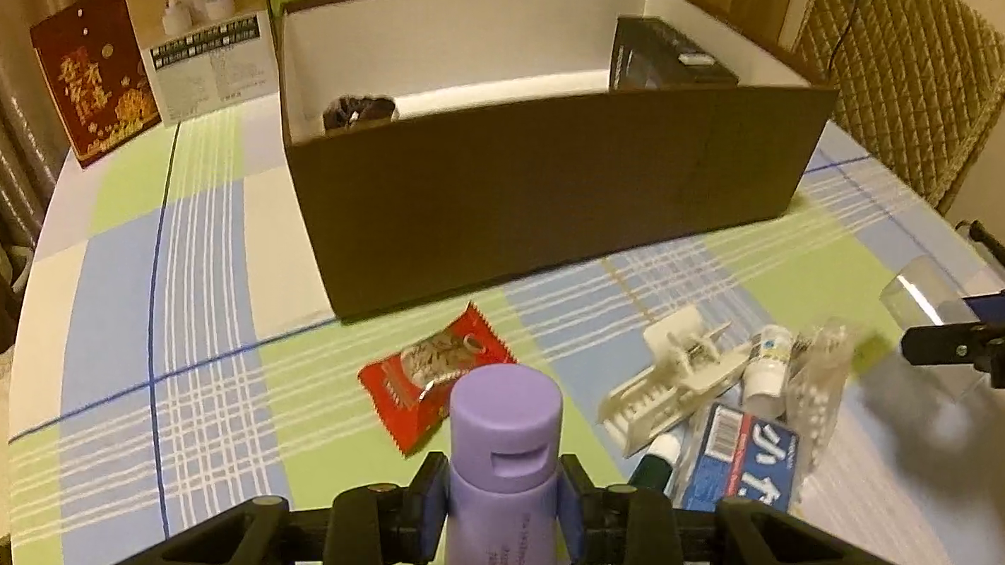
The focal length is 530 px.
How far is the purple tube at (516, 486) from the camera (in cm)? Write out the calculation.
True span ≈ 2.6 cm
Edges: (450, 485), (555, 487)
Apparent span = √((555 − 450)² + (487 − 485)²) = 105 px
Distance from the camera = focal length × true span ÷ apparent span = 530 × 2.6 ÷ 105 = 13.1 cm
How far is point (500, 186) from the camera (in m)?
0.250
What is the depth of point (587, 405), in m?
0.263
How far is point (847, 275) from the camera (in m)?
0.328
